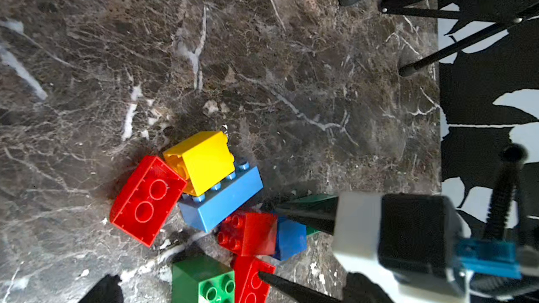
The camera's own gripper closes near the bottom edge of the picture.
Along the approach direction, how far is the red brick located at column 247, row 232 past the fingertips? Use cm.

10.6cm.

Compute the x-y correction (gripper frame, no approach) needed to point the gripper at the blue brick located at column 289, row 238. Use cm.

Right 5.6cm and down 11.6cm.

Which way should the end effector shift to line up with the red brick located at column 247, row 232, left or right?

Right.

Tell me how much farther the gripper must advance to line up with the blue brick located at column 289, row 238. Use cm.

12.6cm.

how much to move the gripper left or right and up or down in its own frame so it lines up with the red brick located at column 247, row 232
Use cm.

Right 1.5cm and down 8.8cm.

